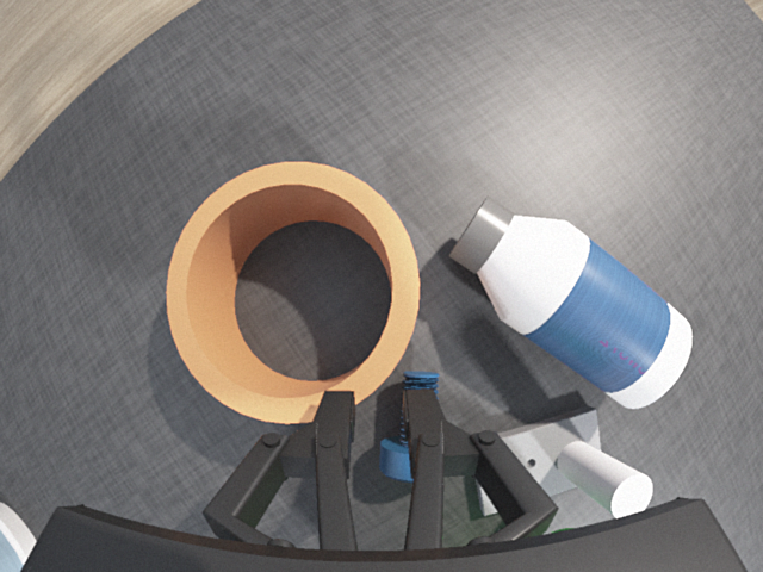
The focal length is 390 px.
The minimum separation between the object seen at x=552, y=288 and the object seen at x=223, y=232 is 1.6 cm.
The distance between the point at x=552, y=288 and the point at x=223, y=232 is 12.8 cm.
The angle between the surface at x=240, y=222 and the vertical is 0 degrees.
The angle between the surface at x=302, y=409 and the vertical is 90 degrees.
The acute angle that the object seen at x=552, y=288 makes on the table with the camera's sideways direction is 34 degrees.
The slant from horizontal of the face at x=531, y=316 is 56 degrees.
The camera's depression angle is 83 degrees.
